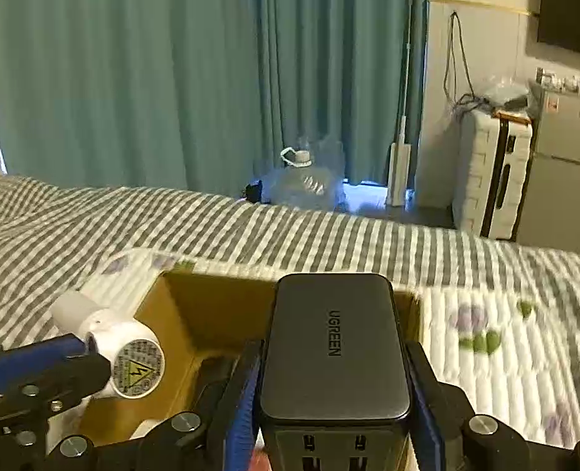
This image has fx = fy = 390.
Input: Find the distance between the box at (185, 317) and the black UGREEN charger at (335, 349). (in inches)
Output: 11.1 in
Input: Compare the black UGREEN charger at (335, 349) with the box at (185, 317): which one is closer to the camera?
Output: the black UGREEN charger
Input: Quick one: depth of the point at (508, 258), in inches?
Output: 17.9 in
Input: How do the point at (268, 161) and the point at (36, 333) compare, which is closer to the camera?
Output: the point at (36, 333)
